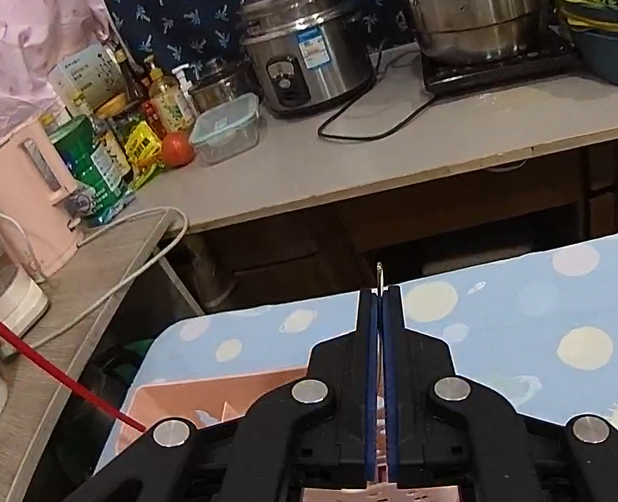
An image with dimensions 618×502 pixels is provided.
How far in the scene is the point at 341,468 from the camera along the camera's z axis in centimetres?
6.9

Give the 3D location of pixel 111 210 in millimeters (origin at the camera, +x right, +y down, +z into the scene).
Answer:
(-403, -71, 836)

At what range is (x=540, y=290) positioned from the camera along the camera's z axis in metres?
0.372

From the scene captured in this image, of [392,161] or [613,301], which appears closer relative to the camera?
[613,301]

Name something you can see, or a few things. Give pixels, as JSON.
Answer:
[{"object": "thin utensil", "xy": [379, 275]}]

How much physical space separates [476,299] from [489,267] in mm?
45

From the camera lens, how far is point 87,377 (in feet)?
2.089

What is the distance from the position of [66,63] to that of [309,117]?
2.264 feet

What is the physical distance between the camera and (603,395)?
26.9cm

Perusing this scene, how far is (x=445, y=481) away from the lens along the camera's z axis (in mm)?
66

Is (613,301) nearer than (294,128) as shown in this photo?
Yes

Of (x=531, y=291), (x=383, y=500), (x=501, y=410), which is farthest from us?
(x=531, y=291)

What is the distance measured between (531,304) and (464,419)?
0.345 m

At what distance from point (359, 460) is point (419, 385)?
21 mm

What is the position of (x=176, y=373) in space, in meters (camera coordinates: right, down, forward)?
(-0.159, 0.147, 0.499)

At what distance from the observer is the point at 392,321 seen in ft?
0.338

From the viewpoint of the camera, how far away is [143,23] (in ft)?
3.567

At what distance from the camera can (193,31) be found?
1.093m
